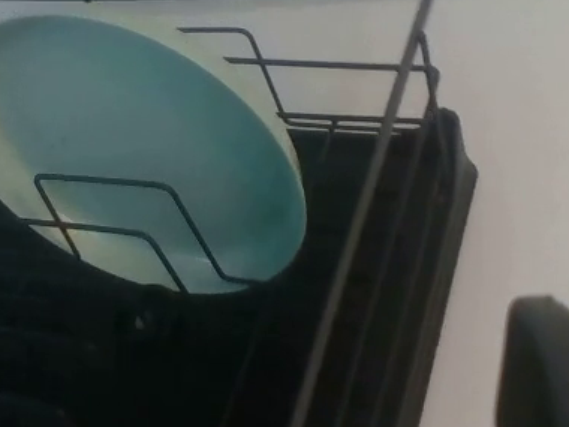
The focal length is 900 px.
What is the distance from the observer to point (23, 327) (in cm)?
50.4

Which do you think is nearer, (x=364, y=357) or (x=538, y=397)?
(x=538, y=397)

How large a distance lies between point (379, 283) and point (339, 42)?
249mm

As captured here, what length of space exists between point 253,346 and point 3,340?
0.15 m

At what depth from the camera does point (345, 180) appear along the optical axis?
524mm

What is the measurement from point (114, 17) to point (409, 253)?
18.9cm

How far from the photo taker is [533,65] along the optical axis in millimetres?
582

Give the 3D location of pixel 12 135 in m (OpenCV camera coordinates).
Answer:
(-0.140, -0.040, 0.459)

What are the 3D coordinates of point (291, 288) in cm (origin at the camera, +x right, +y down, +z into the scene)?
(0.3, 3.9, 47.8)

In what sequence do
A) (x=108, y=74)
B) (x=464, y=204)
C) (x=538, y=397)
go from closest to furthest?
(x=538, y=397), (x=108, y=74), (x=464, y=204)

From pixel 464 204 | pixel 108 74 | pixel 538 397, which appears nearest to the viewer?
pixel 538 397

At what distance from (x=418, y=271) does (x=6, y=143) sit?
22.1cm

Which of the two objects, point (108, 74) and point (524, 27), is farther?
point (524, 27)

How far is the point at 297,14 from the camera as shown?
67.5cm

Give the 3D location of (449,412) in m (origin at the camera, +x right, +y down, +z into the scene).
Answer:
(0.078, 0.094, 0.440)

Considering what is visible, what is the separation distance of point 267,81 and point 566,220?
21.8cm

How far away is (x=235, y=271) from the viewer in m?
0.47

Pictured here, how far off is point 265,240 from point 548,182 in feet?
0.57

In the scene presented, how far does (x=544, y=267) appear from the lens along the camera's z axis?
482 mm

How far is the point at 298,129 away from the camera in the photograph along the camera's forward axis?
1.861 ft

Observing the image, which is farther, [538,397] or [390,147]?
[390,147]

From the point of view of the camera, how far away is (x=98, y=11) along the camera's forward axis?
38.5cm

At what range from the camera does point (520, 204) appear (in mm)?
512
